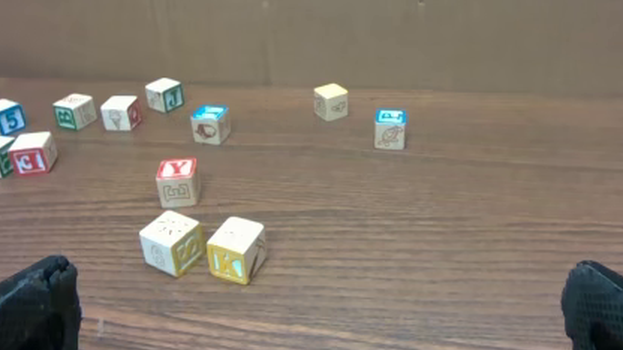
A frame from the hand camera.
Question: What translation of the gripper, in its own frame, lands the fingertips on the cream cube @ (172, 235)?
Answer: 0.112 m to the left; 0.150 m down; 0.195 m forward.

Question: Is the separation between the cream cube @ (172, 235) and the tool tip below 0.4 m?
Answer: Yes.

